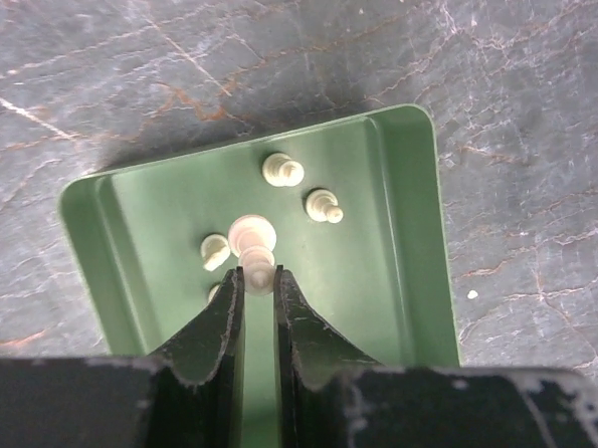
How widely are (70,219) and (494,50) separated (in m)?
0.268

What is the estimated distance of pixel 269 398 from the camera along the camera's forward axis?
29.4 cm

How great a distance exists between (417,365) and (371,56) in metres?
0.211

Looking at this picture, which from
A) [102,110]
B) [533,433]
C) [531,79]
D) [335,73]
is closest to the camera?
[533,433]

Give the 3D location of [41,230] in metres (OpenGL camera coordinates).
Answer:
(-0.149, -0.004, -0.240)

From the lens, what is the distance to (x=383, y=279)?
0.298m

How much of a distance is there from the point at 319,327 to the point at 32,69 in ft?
0.728

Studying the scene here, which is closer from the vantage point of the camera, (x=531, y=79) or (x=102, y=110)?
(x=102, y=110)

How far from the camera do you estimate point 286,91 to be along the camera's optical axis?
0.257 meters

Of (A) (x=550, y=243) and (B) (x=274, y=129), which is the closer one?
(B) (x=274, y=129)

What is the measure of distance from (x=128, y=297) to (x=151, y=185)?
7.0 cm

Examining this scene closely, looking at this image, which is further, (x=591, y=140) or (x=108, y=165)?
(x=591, y=140)

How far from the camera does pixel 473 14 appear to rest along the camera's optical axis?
27.4cm

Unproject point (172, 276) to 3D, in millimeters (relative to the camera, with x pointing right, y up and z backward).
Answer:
(-79, -33, -263)

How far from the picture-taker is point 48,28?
0.220 metres

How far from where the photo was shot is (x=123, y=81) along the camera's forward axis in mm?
234

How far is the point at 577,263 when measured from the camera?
0.333 meters

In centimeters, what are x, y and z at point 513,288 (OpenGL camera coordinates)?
(15.4, -4.7, -32.5)

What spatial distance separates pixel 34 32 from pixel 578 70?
1.095 ft

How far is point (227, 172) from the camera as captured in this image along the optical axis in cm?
25.7

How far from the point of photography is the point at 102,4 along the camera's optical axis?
22.4cm

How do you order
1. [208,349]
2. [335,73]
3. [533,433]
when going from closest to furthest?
[533,433] < [208,349] < [335,73]

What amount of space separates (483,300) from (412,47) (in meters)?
0.182
